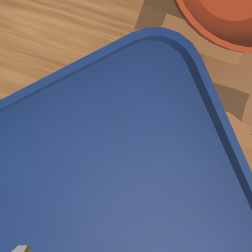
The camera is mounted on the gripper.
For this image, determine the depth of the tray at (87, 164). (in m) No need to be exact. The tray at (87, 164) sits about 0.19 metres away.
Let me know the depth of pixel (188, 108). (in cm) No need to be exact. 19 centimetres.
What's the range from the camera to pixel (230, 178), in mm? That's 197 millimetres.
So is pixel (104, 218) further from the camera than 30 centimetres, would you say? no
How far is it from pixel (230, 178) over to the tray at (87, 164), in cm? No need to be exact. I get 10 centimetres.
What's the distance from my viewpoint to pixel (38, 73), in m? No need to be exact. 0.18 metres from the camera.
